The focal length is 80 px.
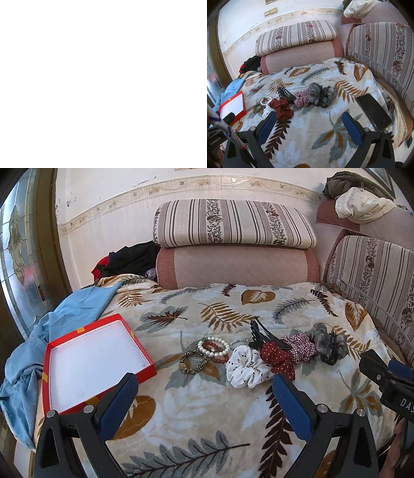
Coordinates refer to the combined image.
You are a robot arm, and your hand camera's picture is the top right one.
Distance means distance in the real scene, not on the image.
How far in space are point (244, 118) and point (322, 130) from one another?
35.3 cm

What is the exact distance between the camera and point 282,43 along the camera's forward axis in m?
0.539

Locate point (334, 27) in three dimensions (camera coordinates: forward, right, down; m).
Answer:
(0.529, 0.226, -0.556)

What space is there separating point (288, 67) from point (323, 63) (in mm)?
296

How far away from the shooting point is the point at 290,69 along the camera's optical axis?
628 millimetres

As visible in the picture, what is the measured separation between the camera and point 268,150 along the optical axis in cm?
15.8

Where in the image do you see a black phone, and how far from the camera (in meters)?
[373,111], 0.189 meters

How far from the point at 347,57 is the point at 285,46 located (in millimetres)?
524

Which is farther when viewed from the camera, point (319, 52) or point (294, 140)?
point (319, 52)

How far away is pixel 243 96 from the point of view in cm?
38.5

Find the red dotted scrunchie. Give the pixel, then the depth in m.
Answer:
[283, 109], 0.249 m

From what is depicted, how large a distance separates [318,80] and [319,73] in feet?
0.262

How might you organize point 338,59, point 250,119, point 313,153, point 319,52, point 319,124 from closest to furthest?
point 313,153 → point 319,124 → point 250,119 → point 338,59 → point 319,52

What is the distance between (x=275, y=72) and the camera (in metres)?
0.640

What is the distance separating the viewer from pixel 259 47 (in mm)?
550

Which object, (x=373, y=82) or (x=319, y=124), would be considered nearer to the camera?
(x=319, y=124)

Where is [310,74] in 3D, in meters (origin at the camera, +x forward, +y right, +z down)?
(0.473, 0.008, -0.088)

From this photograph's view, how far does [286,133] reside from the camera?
0.207m

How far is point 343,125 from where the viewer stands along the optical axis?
194 mm
